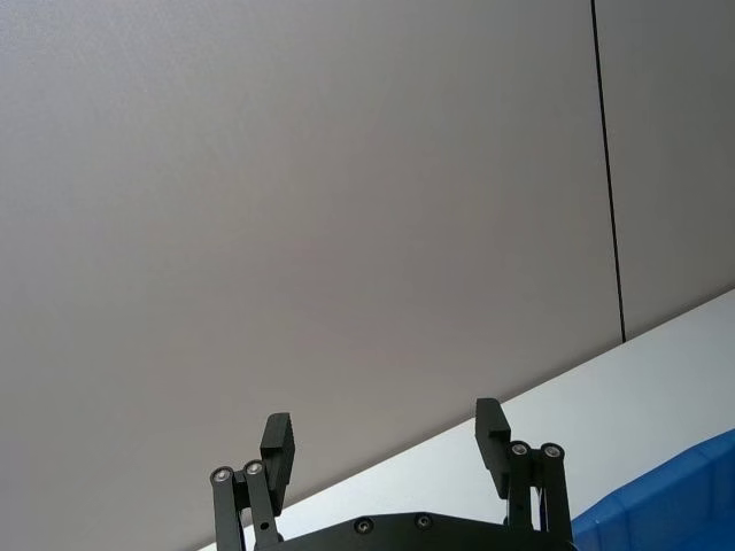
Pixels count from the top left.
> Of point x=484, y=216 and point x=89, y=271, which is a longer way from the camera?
point x=484, y=216
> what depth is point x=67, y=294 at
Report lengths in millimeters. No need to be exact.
around 348 mm
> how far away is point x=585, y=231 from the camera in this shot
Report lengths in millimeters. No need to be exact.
around 487 mm
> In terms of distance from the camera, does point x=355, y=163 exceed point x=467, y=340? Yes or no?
no
